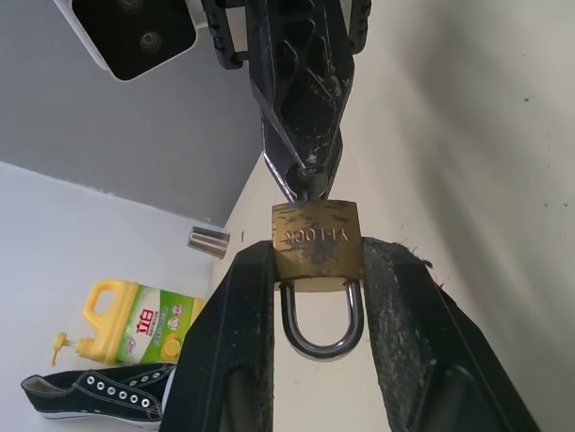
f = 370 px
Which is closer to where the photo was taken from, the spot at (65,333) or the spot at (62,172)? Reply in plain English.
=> Looking at the spot at (65,333) and the spot at (62,172), the camera sits closer to the spot at (65,333).
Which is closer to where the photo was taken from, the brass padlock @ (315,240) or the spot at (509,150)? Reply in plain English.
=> Looking at the brass padlock @ (315,240) and the spot at (509,150), the camera sits closer to the brass padlock @ (315,240).
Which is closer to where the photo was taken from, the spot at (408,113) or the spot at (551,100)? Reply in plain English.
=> Looking at the spot at (408,113) and the spot at (551,100), the camera sits closer to the spot at (551,100).
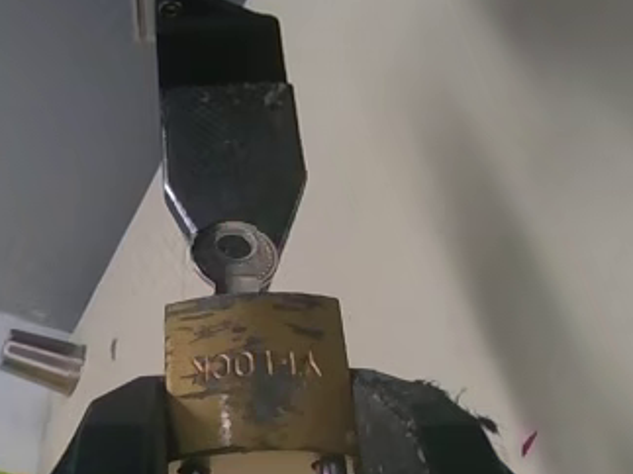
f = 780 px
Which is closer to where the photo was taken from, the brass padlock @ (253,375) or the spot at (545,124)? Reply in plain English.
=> Looking at the brass padlock @ (253,375) and the spot at (545,124), the camera sits closer to the brass padlock @ (253,375).
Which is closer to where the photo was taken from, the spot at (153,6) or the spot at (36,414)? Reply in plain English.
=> Looking at the spot at (153,6) and the spot at (36,414), the camera sits closer to the spot at (153,6).
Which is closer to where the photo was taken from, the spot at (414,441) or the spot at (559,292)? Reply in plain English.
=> Looking at the spot at (414,441) and the spot at (559,292), the camera sits closer to the spot at (414,441).
